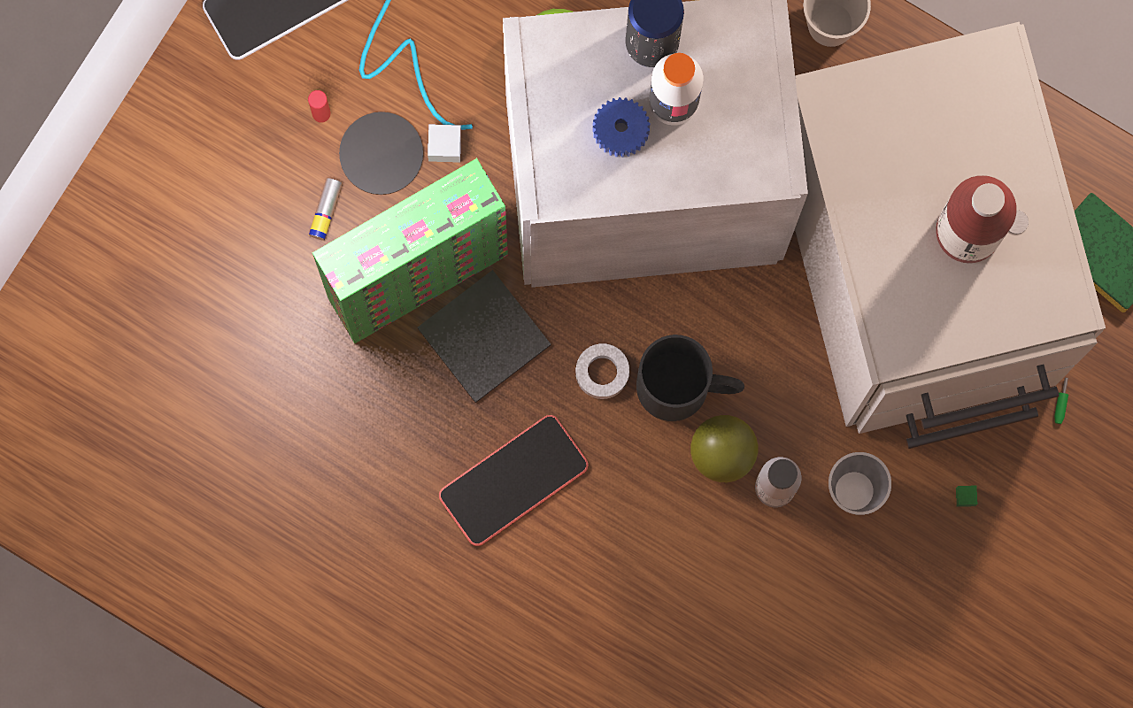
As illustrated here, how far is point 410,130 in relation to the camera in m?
4.133

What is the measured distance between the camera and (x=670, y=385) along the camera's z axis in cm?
409.5

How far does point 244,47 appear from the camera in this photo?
4.141m

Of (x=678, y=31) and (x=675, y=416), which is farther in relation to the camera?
(x=675, y=416)

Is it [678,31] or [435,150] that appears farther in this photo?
[435,150]

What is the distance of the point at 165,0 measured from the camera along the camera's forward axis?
406.2 centimetres

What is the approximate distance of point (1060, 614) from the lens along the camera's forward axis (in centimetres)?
406.6

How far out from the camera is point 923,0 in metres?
4.831

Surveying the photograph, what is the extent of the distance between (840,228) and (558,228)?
28.0cm

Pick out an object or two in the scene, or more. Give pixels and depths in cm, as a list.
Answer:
- can (653, 29): 362.4 cm
- phone (513, 480): 407.5 cm

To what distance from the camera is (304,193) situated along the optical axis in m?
4.126

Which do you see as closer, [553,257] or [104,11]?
[553,257]

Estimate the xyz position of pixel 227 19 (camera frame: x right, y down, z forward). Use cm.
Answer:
(-36.8, -36.4, 414.5)

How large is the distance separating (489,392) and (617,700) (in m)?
0.357

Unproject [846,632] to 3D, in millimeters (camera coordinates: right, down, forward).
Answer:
(298, 296, 4062)

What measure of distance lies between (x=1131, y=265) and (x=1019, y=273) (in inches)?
13.55

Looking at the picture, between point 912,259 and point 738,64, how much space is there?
0.260m

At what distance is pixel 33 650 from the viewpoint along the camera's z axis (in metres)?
4.705
